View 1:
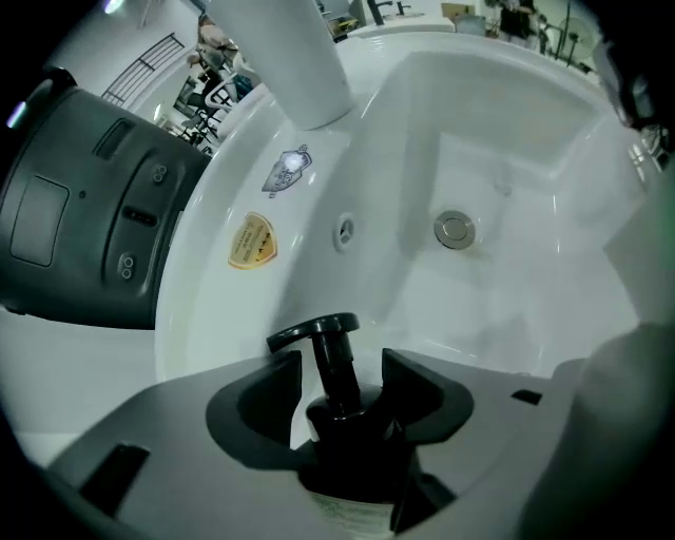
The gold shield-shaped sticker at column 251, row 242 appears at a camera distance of 9.3 cm.
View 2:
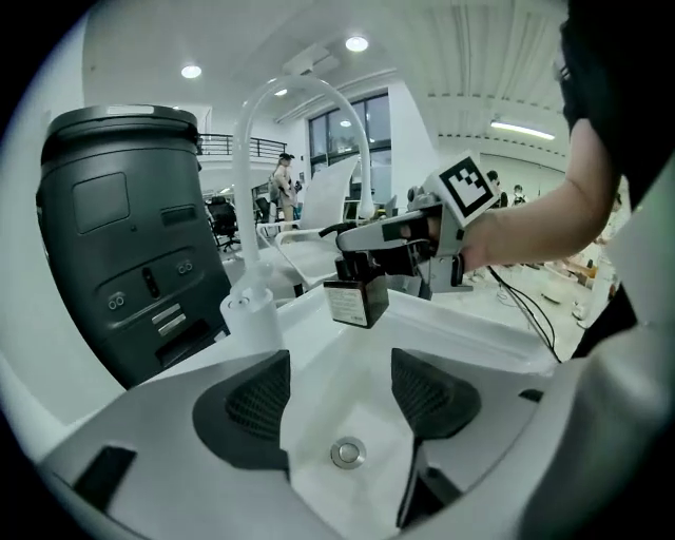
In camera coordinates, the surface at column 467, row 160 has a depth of 12.1 cm.
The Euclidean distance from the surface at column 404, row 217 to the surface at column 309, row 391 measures 26.5 cm.
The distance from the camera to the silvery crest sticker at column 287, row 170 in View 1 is 9.5 cm.
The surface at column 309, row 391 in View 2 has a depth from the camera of 20.2 cm.
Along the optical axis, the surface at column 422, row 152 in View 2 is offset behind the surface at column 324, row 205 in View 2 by 216.1 cm.
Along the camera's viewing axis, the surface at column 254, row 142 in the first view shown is 10.1 cm out.
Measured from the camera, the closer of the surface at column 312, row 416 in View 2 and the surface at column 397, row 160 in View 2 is the surface at column 312, row 416 in View 2.
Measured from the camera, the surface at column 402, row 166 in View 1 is 15.5 cm away.
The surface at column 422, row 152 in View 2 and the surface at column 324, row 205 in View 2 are 380.5 cm apart.
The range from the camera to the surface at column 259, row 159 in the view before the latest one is 10.6 cm.
